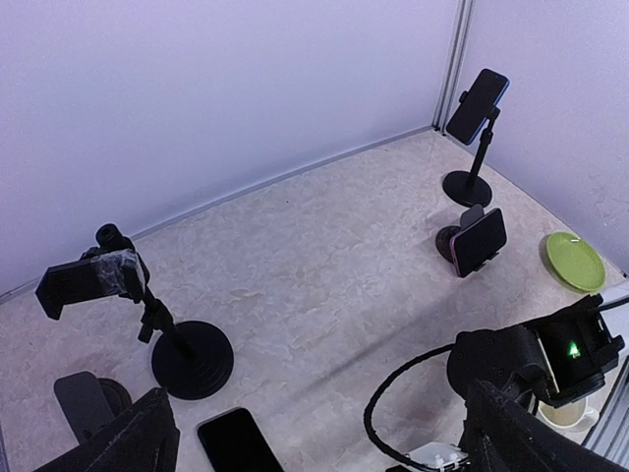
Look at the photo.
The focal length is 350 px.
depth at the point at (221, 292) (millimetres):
503
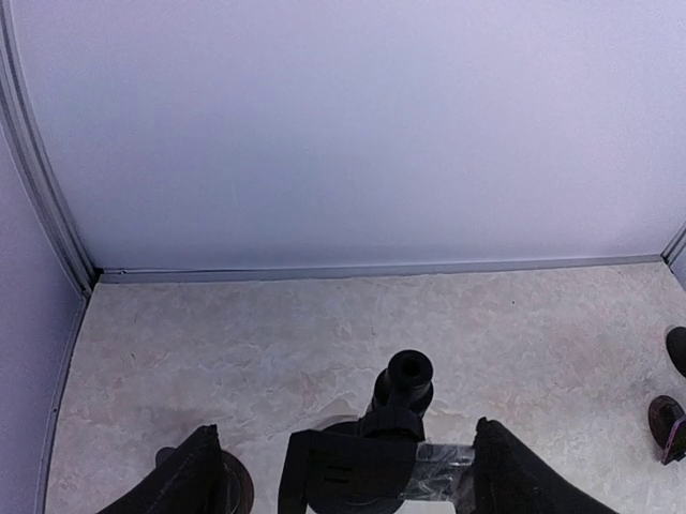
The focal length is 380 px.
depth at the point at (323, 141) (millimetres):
410
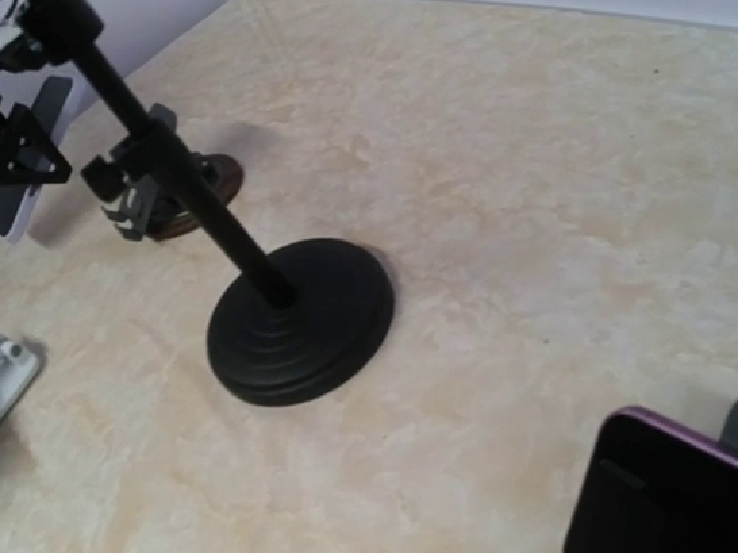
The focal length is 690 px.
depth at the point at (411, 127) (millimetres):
492
